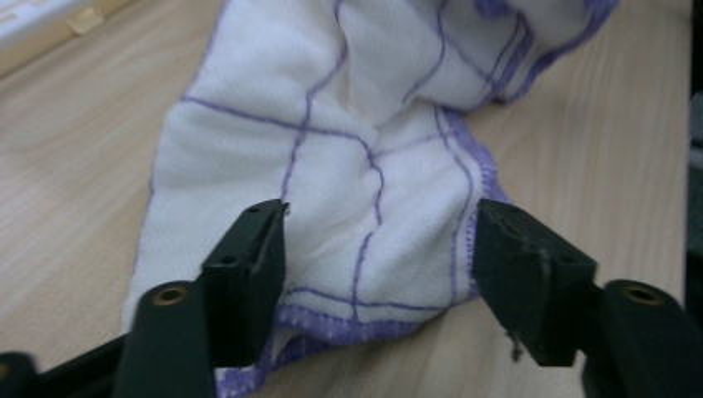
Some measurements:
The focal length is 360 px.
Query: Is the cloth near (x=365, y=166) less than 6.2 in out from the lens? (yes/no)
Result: yes
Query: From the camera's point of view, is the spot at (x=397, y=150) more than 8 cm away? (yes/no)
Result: yes
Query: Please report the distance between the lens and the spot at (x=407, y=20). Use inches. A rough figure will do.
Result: 5 in or so.
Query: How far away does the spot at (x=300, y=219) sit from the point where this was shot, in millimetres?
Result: Maybe 99 mm.
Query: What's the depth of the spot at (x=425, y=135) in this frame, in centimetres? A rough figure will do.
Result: It's 14 cm away.
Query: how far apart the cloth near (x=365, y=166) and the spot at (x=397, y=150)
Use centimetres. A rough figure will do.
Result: Around 2 cm.
